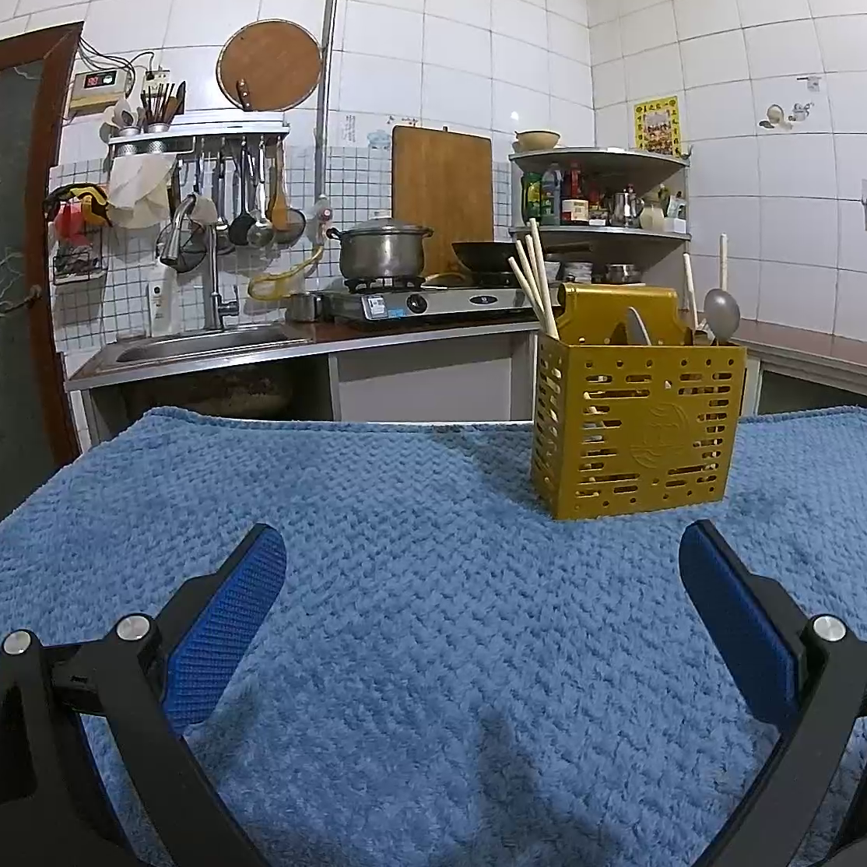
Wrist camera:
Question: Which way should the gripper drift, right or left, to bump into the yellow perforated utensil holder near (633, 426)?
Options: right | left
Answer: right

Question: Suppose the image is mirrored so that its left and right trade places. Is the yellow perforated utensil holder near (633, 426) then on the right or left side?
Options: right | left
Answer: left

